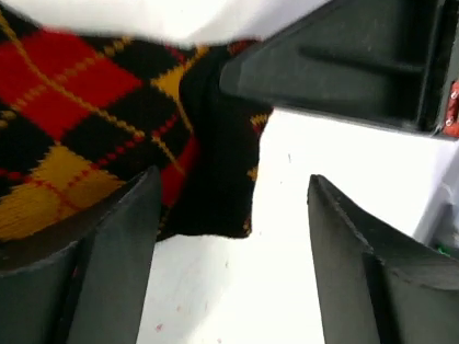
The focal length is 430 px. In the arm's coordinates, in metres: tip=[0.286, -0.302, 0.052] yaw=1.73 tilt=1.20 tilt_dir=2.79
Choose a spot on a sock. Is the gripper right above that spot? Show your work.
Sock: pixel (30, 119)
Where the gripper would land: (164, 178)
Gap right in the picture ≈ -0.055 m
Gap up in the picture ≈ 0.019 m
Picture right, in the arm's axes = (cos(yaw), sin(yaw)) = (cos(1.73), sin(1.73)) = (-0.159, 0.987)
Picture up, in the arm's axes = (-sin(yaw), cos(yaw)) = (-0.987, -0.159)
Move = gap right × picture right + gap up × picture up = -0.055 × (-0.159, 0.987) + 0.019 × (-0.987, -0.159) = (-0.010, -0.057) m
New position = tip + move = (0.286, -0.302) + (-0.010, -0.057) = (0.276, -0.359) m
Length of the move = √((-0.010)² + (-0.057)²) = 0.058 m
Lined up (within 0.02 m)? 0.058 ≥ 0.02, so no
